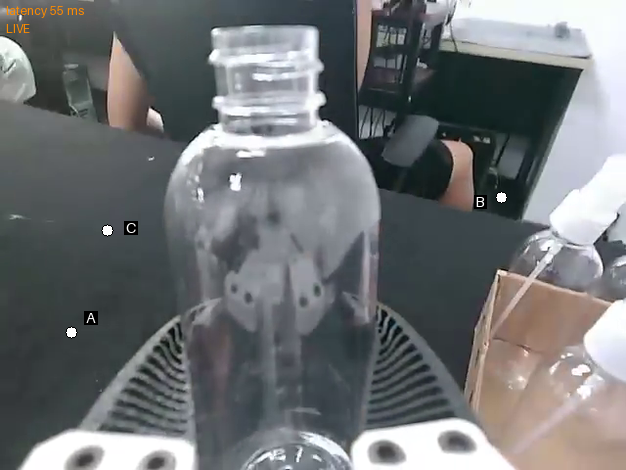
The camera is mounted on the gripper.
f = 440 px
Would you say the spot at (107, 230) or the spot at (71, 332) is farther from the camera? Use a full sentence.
Between the spot at (71, 332) and the spot at (107, 230), the one that lies farther from the camera is the spot at (107, 230).
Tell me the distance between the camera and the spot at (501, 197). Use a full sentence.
The camera sees the spot at (501, 197) at a depth of 198 cm.
